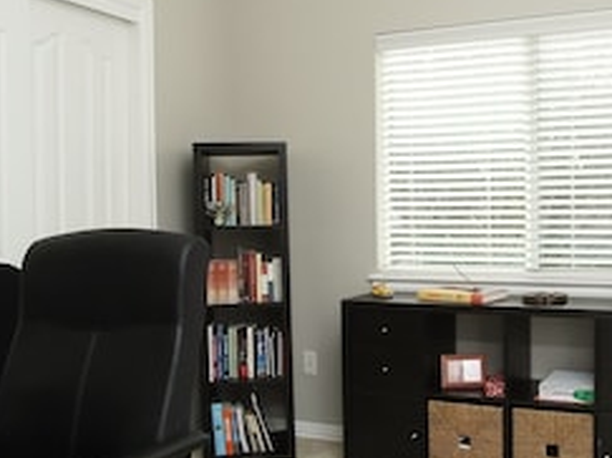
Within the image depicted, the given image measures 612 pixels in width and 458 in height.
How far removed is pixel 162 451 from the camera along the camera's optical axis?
1.73 m

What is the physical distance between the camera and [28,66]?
124 inches

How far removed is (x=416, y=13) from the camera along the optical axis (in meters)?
3.60

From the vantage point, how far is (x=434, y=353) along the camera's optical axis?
334 cm

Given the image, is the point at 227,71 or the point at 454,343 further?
the point at 227,71

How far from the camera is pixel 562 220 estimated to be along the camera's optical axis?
132 inches

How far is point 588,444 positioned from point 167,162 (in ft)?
7.73

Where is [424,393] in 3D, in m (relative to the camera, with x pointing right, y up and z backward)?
(0.54, -0.73, -3.25)

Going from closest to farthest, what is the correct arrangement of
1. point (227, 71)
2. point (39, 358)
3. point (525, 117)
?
point (39, 358), point (525, 117), point (227, 71)

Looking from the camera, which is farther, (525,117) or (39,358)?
(525,117)

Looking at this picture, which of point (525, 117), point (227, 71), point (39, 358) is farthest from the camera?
point (227, 71)

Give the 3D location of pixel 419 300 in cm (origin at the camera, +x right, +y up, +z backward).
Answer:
(53, -32, -330)

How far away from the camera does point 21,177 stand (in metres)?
3.12

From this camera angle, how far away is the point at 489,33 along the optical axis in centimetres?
343

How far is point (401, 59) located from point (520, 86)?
643mm

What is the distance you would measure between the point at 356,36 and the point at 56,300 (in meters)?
2.29

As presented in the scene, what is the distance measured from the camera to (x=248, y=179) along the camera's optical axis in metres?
3.69

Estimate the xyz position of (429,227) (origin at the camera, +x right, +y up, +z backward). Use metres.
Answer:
(0.65, 0.01, -3.71)

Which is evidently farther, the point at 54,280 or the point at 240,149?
the point at 240,149

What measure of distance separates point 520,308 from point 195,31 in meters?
2.21

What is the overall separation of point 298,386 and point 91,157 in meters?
1.59

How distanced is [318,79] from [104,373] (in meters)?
2.36

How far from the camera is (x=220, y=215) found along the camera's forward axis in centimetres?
368
